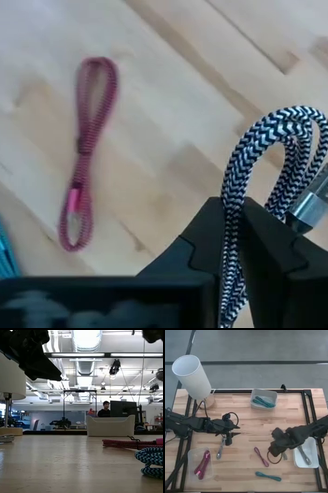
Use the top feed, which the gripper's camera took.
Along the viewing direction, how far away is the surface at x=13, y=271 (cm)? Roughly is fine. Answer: around 27 cm
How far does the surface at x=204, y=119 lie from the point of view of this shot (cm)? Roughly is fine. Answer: around 24 cm
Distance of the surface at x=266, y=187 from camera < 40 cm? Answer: yep
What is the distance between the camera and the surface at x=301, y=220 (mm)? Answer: around 107 mm
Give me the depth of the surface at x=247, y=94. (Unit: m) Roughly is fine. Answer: around 0.23 m
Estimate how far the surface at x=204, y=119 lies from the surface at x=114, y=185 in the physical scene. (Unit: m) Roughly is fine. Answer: around 0.09 m
